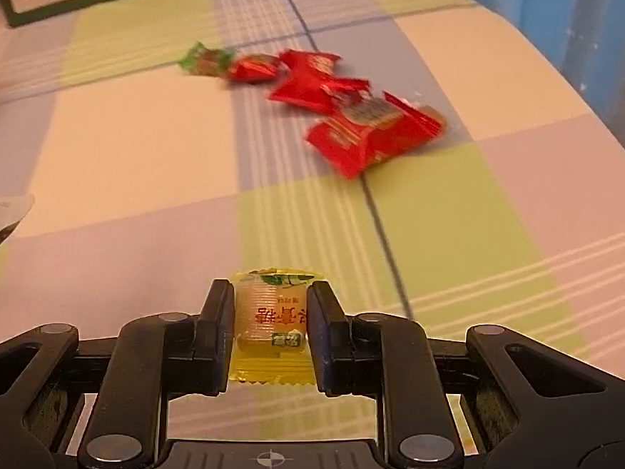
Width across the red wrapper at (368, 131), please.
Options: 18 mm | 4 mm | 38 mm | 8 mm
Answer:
38 mm
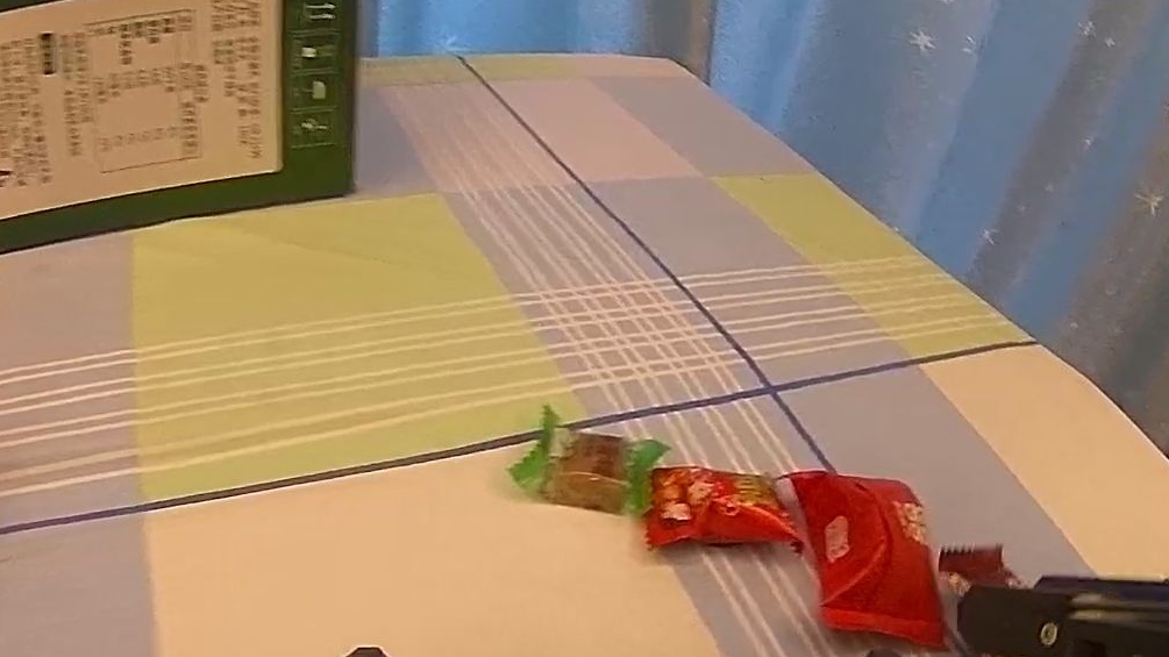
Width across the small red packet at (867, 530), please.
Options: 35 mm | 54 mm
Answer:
35 mm
